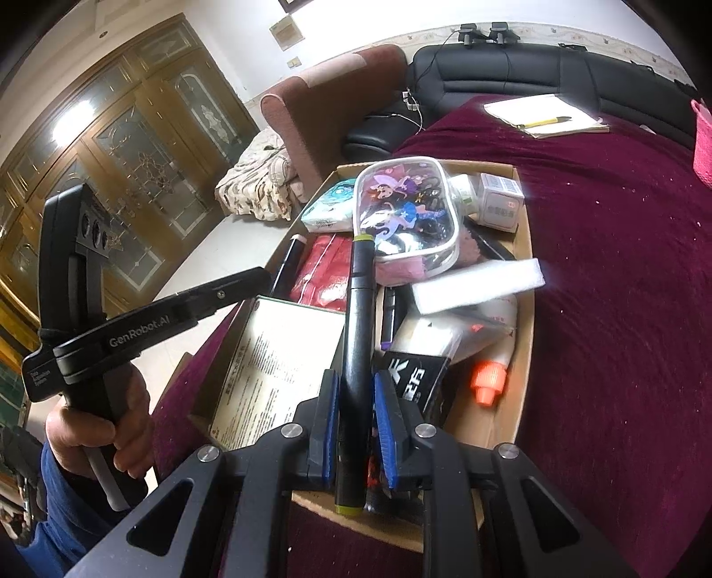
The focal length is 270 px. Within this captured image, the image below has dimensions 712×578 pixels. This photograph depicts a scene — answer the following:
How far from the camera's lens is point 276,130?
3.512 ft

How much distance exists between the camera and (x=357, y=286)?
0.141m

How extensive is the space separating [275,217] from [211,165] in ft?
4.755

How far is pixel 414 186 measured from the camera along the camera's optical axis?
17.4cm

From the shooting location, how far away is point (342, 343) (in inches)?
5.53

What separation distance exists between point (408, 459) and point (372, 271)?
10.0 cm

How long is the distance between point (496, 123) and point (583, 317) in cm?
37.7

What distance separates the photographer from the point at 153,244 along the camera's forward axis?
7.474 ft

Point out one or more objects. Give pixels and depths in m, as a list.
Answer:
- printed carton (276, 369): 0.148 m
- cartoon case (407, 214): 0.166 m
- black marker (358, 329): 0.130 m

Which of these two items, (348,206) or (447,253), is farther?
(348,206)

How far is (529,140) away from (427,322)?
35.9 centimetres

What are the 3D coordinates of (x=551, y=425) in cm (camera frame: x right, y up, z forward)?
(12.1, -7.2, 12.0)

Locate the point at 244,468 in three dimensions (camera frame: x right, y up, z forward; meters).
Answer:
(-0.031, -0.048, 0.065)

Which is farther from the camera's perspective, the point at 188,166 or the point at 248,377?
the point at 188,166

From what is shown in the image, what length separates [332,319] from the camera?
146mm

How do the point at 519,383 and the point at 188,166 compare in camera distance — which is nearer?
the point at 519,383

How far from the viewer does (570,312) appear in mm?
150

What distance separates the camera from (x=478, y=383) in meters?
0.135
